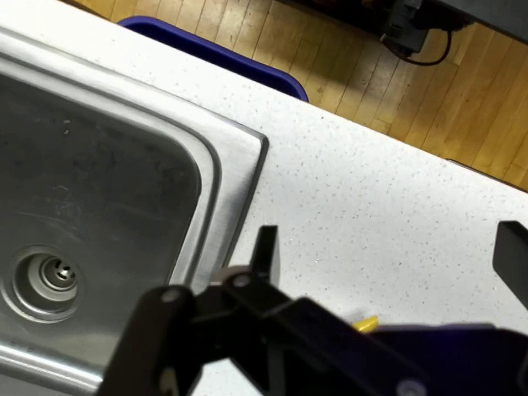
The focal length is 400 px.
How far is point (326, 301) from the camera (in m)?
0.434
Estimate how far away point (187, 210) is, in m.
0.413
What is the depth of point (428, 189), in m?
0.410
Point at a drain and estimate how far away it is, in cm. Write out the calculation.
Pixel: (42, 287)
Edges: (12, 267), (77, 305)
Apparent size = √((77 - 12)² + (305 - 267)²) = 75 px
Physical size ≈ 9.9 cm
Depth = focal length · physical size / apparent size = 400 · 9.9 / 75 = 52.8 cm
